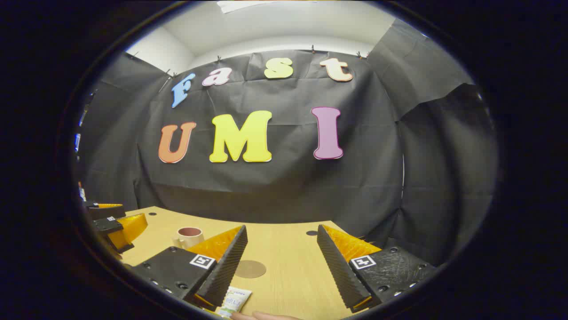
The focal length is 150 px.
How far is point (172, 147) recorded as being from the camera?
0.745 m

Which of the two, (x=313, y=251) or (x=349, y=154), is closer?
(x=313, y=251)

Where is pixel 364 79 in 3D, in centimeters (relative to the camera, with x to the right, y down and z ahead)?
(53.4, -63.8, 68.5)

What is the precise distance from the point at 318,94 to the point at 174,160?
1041mm

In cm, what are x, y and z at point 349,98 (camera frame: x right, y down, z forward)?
(37.4, -42.8, 68.9)

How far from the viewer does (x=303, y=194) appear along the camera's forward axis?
2.297ft

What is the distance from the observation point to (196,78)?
86.2 cm

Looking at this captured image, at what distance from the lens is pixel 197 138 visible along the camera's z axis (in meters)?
0.755

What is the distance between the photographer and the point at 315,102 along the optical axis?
0.750m

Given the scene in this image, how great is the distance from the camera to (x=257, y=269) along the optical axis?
0.947 feet

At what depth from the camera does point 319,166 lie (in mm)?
693

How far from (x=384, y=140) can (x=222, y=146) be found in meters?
0.900

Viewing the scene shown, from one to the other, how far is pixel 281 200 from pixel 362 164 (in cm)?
46.7

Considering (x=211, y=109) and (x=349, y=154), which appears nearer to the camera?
(x=349, y=154)

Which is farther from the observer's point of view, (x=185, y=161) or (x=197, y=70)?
(x=197, y=70)

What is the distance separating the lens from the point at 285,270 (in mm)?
291

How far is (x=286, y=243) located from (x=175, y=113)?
1.219 meters
